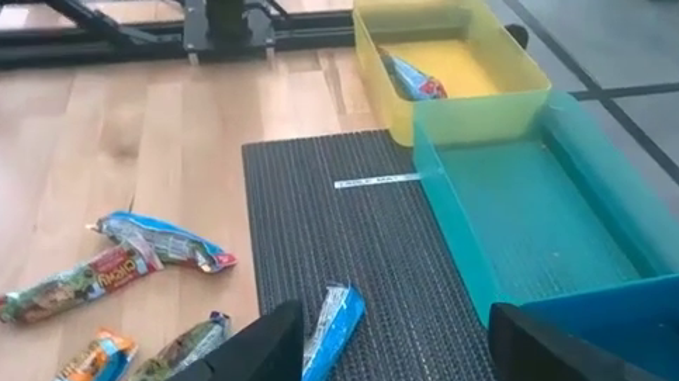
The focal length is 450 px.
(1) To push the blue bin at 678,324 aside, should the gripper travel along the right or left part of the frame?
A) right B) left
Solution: A)
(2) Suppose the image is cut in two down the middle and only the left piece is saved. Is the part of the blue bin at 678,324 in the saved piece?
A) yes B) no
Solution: B)
